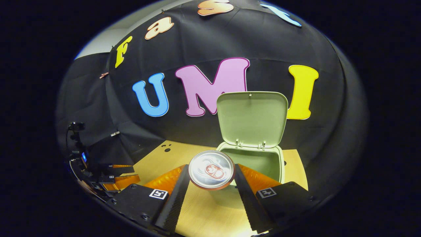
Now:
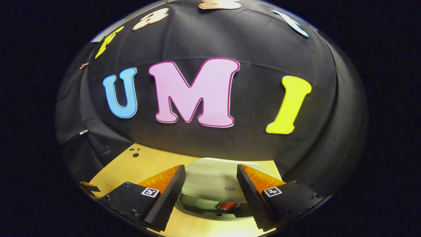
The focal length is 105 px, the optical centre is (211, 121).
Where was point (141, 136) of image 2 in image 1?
[172, 132]
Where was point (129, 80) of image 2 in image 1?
[159, 83]
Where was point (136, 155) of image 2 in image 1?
[167, 150]
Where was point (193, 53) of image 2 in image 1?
[209, 56]
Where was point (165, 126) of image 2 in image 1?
[195, 120]
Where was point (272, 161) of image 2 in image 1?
[295, 150]
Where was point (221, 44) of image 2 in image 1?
[231, 46]
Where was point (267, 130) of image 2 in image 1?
[286, 117]
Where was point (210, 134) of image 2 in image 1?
hidden
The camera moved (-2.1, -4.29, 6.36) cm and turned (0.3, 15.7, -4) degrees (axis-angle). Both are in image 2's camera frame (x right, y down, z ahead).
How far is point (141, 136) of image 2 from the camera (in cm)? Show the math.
Match in image 1: (172, 132)
Lens distortion: too large to triangulate
Estimated depth ≈ 57.2 cm
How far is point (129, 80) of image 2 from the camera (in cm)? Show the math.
Match in image 1: (159, 83)
Lens distortion: too large to triangulate
Estimated depth ≈ 33.5 cm
